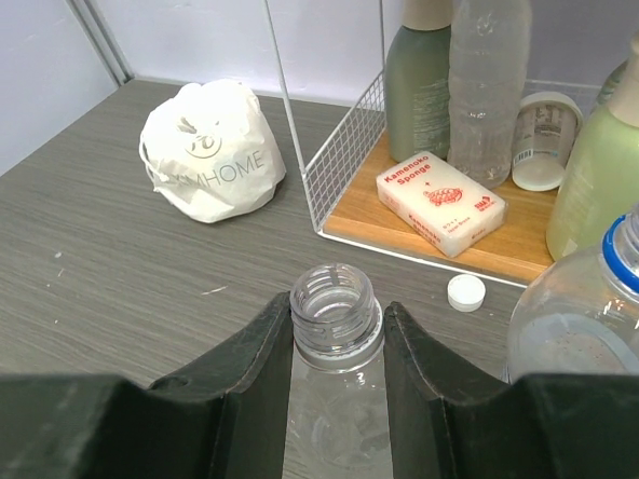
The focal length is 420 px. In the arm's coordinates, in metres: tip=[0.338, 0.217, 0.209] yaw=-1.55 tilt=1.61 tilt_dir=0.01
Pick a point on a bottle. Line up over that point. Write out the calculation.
Bottle: at (490, 32)
Going straight down, the gripper lands at: (339, 309)
Gap right in the picture ≈ 0.110 m
Gap up in the picture ≈ 0.255 m
Picture right, in the arm's axes = (cos(yaw), sin(yaw)) = (cos(-1.55), sin(-1.55)) = (0.021, -1.000)
Picture up, in the arm's axes = (-sin(yaw), cos(yaw)) = (1.000, 0.021)
Move = gap right × picture right + gap up × picture up = 0.110 × (0.021, -1.000) + 0.255 × (1.000, 0.021) = (0.257, -0.105) m
New position = tip + move = (0.338, 0.217) + (0.257, -0.105) = (0.595, 0.112) m
Distance to move = √(0.257² + (-0.105)²) = 0.278 m
Lined up before moving (within 0.02 m)? 0.278 ≥ 0.02, so no
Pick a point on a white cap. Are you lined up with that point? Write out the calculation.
White cap: at (466, 288)
Going straight down, the gripper lands at: (339, 309)
Gap right in the picture ≈ 0.081 m
Gap up in the picture ≈ 0.135 m
Picture right, in the arm's axes = (cos(yaw), sin(yaw)) = (cos(-1.55), sin(-1.55)) = (0.021, -1.000)
Picture up, in the arm's axes = (-sin(yaw), cos(yaw)) = (1.000, 0.021)
Move = gap right × picture right + gap up × picture up = 0.081 × (0.021, -1.000) + 0.135 × (1.000, 0.021) = (0.137, -0.078) m
New position = tip + move = (0.338, 0.217) + (0.137, -0.078) = (0.475, 0.139) m
Distance to move = √(0.137² + (-0.078)²) = 0.158 m
Lined up (within 0.02 m)? 0.158 ≥ 0.02, so no
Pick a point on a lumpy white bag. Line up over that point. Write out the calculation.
Lumpy white bag: at (209, 153)
Going straight down, the gripper lands at: (339, 309)
Gap right in the picture ≈ -0.143 m
Gap up in the picture ≈ 0.257 m
Picture right, in the arm's axes = (cos(yaw), sin(yaw)) = (cos(-1.55), sin(-1.55)) = (0.021, -1.000)
Picture up, in the arm's axes = (-sin(yaw), cos(yaw)) = (1.000, 0.021)
Move = gap right × picture right + gap up × picture up = -0.143 × (0.021, -1.000) + 0.257 × (1.000, 0.021) = (0.254, 0.148) m
New position = tip + move = (0.338, 0.217) + (0.254, 0.148) = (0.592, 0.365) m
Distance to move = √(0.254² + 0.148²) = 0.294 m
Lined up before moving (within 0.02 m)? 0.294 ≥ 0.02, so no
